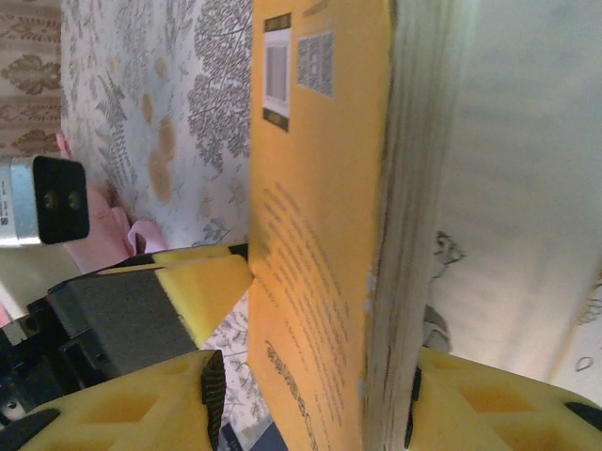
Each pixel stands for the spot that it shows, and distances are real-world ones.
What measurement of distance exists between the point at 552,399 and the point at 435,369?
0.81 inches

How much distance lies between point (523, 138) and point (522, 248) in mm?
33

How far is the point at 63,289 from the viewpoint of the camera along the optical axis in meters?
0.140

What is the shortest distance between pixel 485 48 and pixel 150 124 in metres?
0.261

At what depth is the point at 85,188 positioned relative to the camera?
0.654ft

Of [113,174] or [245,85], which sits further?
[113,174]

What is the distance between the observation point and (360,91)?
78mm

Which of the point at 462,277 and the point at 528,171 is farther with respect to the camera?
the point at 462,277

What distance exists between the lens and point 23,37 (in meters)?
0.450

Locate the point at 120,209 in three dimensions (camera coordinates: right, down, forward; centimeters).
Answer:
(-19.4, -1.7, 38.7)

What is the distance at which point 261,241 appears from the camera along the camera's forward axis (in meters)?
0.170

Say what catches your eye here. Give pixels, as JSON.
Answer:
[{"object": "book", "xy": [320, 235]}]

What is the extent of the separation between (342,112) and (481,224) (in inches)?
2.47

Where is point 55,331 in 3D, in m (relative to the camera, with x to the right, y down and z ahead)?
(-0.108, 0.046, 0.157)

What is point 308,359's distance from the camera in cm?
11.8

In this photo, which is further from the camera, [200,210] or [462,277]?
[200,210]

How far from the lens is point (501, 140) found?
0.108 metres

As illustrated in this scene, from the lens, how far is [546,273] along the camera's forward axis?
0.349 ft
